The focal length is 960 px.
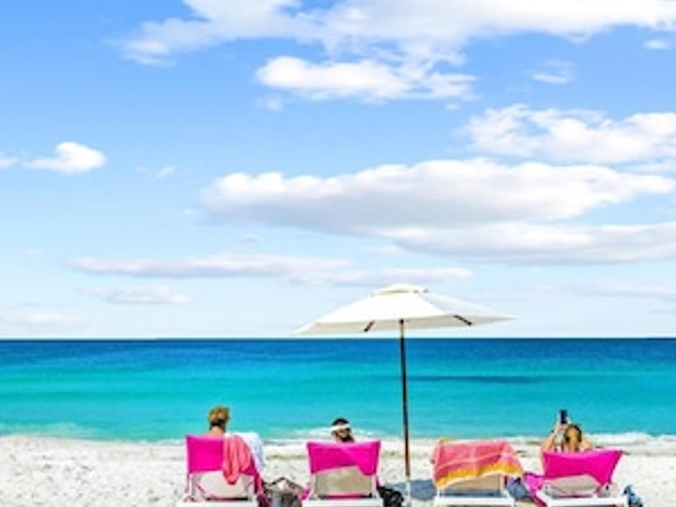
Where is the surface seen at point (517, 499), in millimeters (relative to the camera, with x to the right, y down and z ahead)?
(1717, 2364, 8952)

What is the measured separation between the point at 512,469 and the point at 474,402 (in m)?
23.2

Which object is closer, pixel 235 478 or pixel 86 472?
pixel 235 478

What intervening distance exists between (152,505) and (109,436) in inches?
511

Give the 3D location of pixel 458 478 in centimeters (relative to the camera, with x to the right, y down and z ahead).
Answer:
(105, 197, 819)

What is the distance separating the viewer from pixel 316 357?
78.2m

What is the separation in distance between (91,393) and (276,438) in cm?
1701

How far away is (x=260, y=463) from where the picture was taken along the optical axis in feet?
28.4

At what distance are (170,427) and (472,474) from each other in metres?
15.8

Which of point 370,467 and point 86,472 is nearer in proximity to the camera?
point 370,467

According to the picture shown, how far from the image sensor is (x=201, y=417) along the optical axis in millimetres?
24972

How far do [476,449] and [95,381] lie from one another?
37187 millimetres

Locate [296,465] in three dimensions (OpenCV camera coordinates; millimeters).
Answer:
(-552, 2827, 12653)

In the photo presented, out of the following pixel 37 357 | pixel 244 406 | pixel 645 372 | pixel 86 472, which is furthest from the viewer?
pixel 37 357

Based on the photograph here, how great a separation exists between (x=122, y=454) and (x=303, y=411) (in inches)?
503

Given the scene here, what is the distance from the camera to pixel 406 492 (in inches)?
376

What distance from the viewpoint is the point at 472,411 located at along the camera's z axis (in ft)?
89.8

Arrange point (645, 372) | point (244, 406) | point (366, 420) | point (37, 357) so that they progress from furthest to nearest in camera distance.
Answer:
point (37, 357) > point (645, 372) > point (244, 406) > point (366, 420)

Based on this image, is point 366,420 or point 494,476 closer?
point 494,476

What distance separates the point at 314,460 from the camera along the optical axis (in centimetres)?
820

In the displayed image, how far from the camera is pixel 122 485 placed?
1013 cm

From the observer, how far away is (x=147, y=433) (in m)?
21.7

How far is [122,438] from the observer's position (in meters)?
21.0
